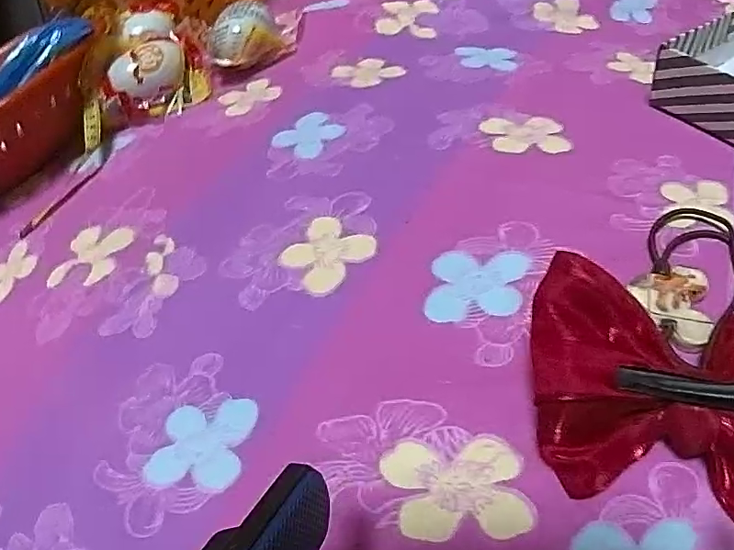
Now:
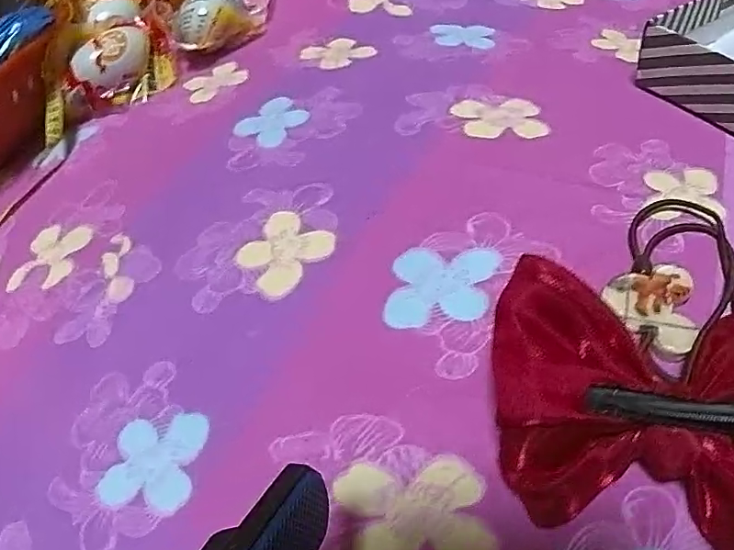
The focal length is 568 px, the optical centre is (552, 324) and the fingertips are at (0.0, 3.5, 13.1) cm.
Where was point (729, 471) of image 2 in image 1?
out of view
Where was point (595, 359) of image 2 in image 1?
[623, 344]
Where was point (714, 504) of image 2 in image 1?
[732, 478]
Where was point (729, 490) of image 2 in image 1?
out of view
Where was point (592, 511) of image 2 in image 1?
[622, 484]
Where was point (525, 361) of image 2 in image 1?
[560, 345]
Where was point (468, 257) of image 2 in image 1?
[501, 260]
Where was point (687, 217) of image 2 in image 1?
[701, 224]
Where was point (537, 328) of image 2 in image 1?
[571, 315]
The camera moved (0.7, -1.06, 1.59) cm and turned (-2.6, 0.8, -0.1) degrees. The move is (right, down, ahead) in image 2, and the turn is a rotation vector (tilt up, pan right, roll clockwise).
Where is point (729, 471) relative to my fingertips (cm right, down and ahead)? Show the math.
In image 1: out of view, so can't triangulate
Estimated depth ≈ 14.1 cm
Right of the camera ≈ 4.7 cm
Down from the camera ≈ 3.9 cm
From the fingertips = (right, down, depth) − fingertips = (4.7, 3.9, 14.1) − (0.0, 3.5, 13.1) = (4.7, 0.4, 1.0) cm
Between the fingers? maybe
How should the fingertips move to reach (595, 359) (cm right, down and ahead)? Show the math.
In image 1: (623, 344)
Lens distortion: small
Without the rotation = (623, 344) rotated by (2.6, -0.8, 0.1) degrees = (615, 318)
Shift in y = 318 − 359 = -41 px
Pixels from centre = 318 − 324 = -6 px
Depth = (focal length × move down − pixels from centre × move ahead) / shift = (568 × (-1.06) − (-6) × 1.59) / (-41) = (-602.08 − (-9.54)) / (-41) = -592.54 / (-41) = 14.5 cm
Right of the camera = (x − centre x) × depth / focal length = (595 − 552) × 14.5 / 568 = 1.1 cm
Down from the camera = (y − centre y) × depth / focal length = (359 − 324) × 14.5 / 568 = 0.9 cm
From the fingertips = (right, down, depth) − fingertips = (1.1, 0.9, 14.5) − (0.0, 3.5, 13.1) = (1.1, -2.6, 1.4) cm
Between the fingers? no
